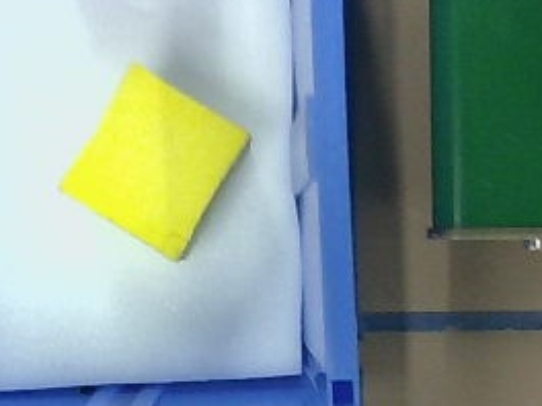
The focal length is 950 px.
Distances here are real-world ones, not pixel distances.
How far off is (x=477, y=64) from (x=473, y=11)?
0.075 ft

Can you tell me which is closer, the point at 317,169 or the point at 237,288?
the point at 317,169

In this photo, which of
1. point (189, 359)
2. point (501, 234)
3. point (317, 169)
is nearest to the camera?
point (317, 169)

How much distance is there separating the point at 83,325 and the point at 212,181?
0.112 meters

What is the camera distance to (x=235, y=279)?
0.459 metres

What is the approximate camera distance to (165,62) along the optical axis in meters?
0.466

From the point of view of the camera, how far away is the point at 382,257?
49.1 centimetres

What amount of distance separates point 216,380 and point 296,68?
0.154 meters

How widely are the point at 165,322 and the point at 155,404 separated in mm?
46

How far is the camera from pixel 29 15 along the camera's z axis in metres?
0.465

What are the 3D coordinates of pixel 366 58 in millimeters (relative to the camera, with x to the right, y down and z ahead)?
(48, -73, 493)

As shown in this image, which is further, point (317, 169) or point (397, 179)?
point (397, 179)

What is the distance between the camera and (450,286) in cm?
49.1

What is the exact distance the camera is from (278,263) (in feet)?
1.506

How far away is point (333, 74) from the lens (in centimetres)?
35.5

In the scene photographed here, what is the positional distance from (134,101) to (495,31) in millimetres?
158

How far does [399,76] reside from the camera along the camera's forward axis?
0.493 metres

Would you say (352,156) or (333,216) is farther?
(352,156)

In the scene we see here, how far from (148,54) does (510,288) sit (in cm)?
21.7

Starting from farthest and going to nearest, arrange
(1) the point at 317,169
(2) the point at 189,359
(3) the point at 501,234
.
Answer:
(2) the point at 189,359 > (3) the point at 501,234 > (1) the point at 317,169

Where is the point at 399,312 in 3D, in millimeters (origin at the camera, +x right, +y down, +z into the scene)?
(66, 57, 490)

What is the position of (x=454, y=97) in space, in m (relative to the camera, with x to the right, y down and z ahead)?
(0.080, -0.045, 0.421)

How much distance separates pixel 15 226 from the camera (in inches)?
18.07
